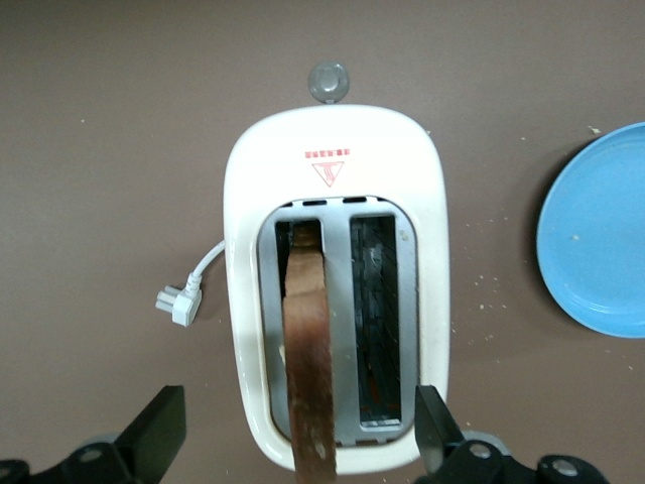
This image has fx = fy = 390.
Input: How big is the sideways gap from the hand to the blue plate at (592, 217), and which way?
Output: Right: 26.2cm
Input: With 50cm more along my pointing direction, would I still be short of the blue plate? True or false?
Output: False
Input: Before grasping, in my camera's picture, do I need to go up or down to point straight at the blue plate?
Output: Up
